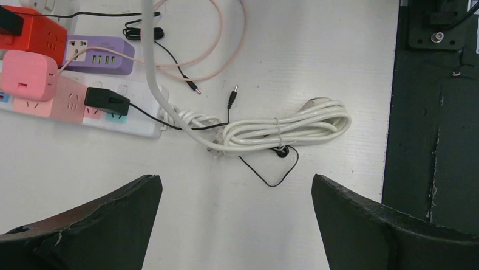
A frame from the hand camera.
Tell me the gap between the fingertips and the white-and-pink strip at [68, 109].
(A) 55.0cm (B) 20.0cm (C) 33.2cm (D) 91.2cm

C

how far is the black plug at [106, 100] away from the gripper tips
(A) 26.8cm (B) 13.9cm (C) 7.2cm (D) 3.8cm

A

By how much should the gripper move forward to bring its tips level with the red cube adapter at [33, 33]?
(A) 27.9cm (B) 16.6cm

A

